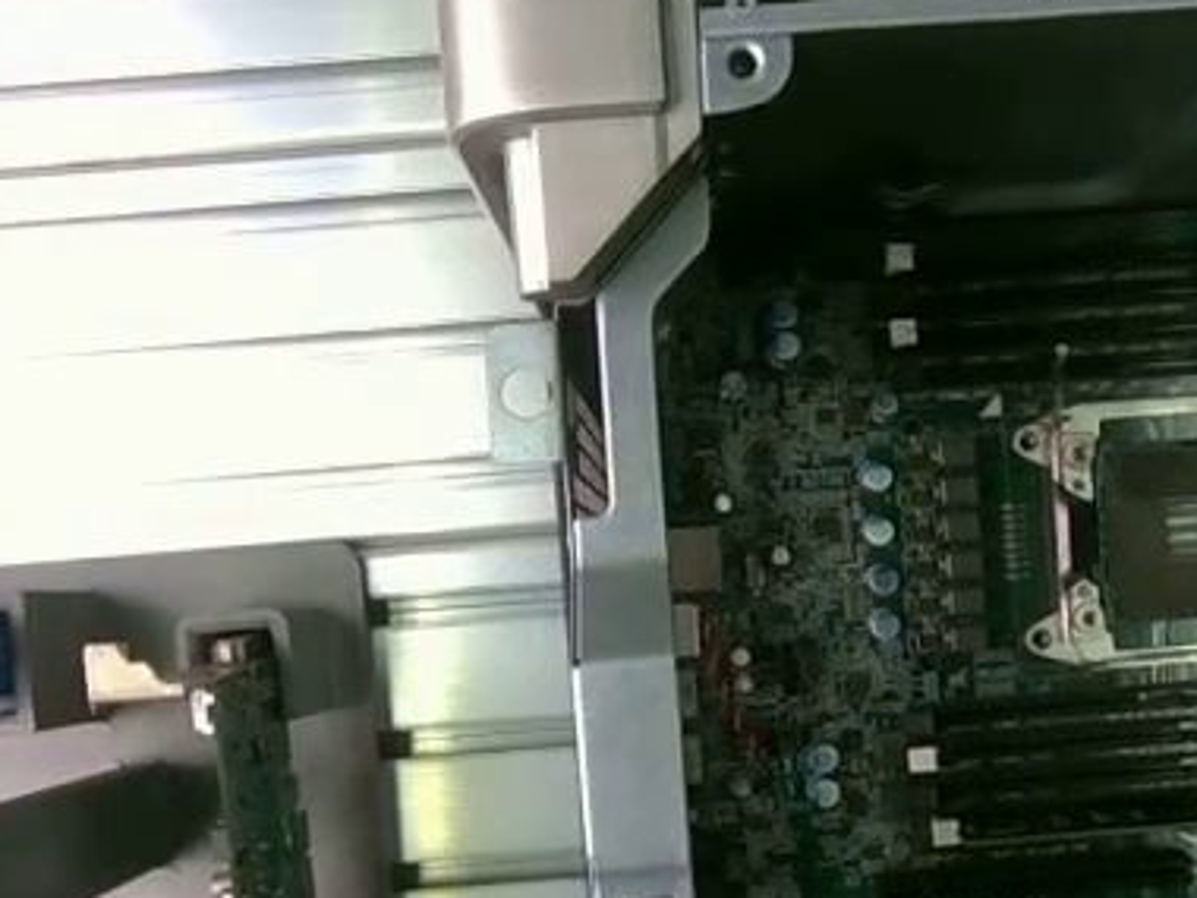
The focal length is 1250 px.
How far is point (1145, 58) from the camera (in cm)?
23.5
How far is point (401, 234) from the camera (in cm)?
36.7
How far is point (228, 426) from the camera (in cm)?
37.0
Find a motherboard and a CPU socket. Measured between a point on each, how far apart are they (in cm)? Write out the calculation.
Motherboard: pixel (1179, 593), depth ≈ 35.4 cm
CPU socket: pixel (1195, 515), depth ≈ 35.4 cm
Offset in the image plane ≈ 2.3 cm
Depth offset = 35.4 - 35.4 = 0.0 cm
Straight-line distance = √(offset in the image plane² + depth offset²) = √(2.3² + 0.0²) = 2.3 cm
